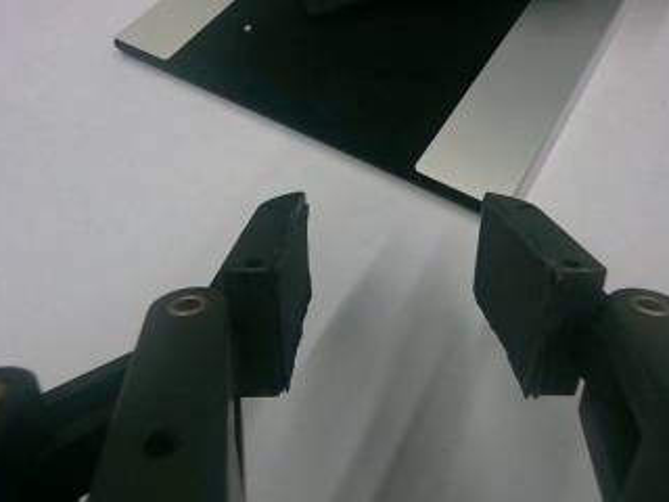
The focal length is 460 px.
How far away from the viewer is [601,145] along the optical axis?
138 millimetres

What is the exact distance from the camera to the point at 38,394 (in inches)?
2.52

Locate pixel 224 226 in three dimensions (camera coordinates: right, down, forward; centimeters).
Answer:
(-3.3, -0.7, 13.9)

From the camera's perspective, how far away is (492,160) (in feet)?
0.46

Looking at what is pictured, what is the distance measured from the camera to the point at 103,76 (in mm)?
179

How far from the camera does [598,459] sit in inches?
2.61

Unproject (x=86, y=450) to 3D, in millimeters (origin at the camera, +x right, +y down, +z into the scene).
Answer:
(-35, 28, 67)

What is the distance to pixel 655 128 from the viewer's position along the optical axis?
0.453 feet

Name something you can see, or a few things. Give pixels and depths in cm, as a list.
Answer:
- plate [362,72]: 16.3 cm

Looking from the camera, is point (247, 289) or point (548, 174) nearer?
point (247, 289)

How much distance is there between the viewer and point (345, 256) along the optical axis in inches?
5.09

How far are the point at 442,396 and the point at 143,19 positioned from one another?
0.617 ft

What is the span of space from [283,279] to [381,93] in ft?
0.33

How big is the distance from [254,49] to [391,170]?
0.260ft

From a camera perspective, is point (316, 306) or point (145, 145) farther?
point (145, 145)

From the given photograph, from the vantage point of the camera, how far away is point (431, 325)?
0.12 m
